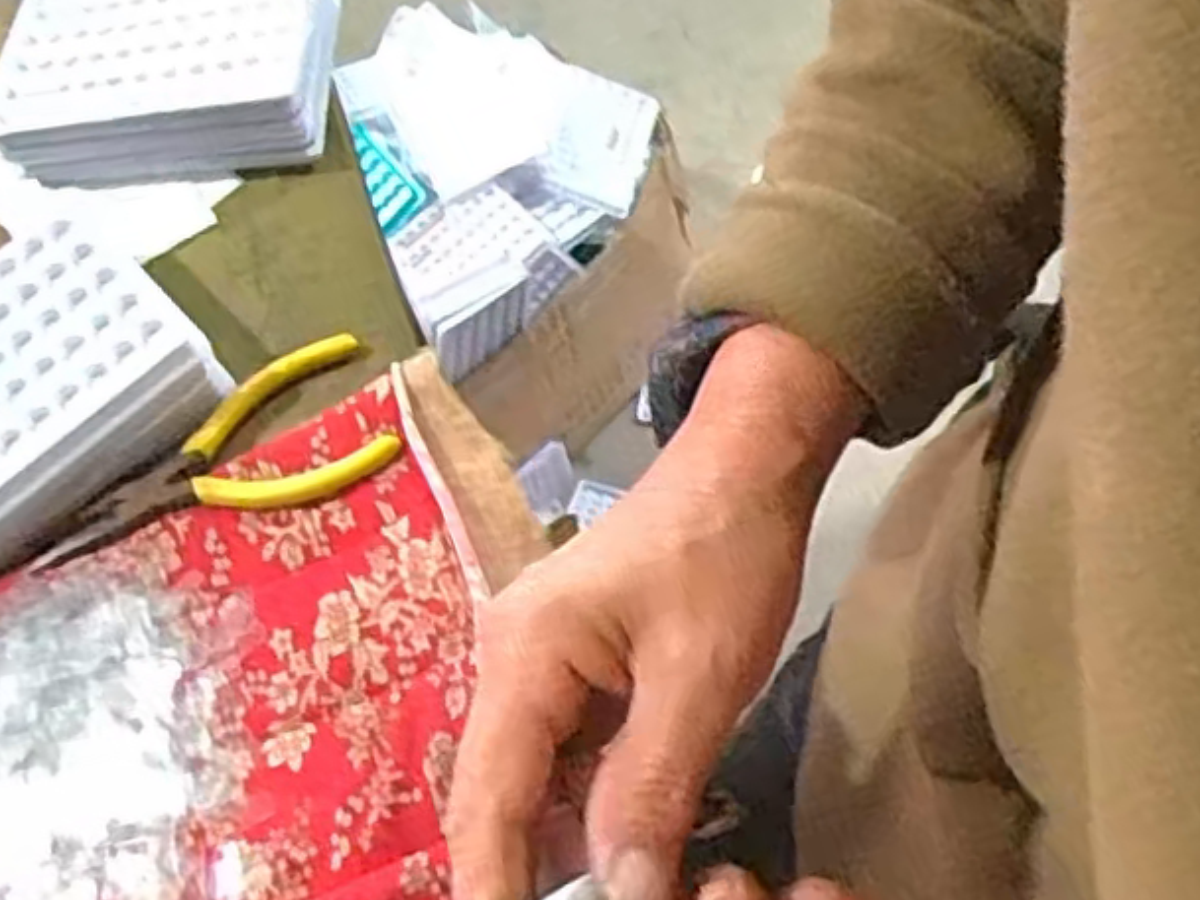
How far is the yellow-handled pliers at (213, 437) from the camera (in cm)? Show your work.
Edge pixels: (30, 568), (365, 348)
Physical span across the view ≈ 13.6 cm
Apparent span = √((365 − 30)² + (568 − 348)²) = 401 px
Focal length ≈ 1130 px
Depth = focal length × physical span / apparent span = 1130 × 13.6 / 401 = 38.3 cm
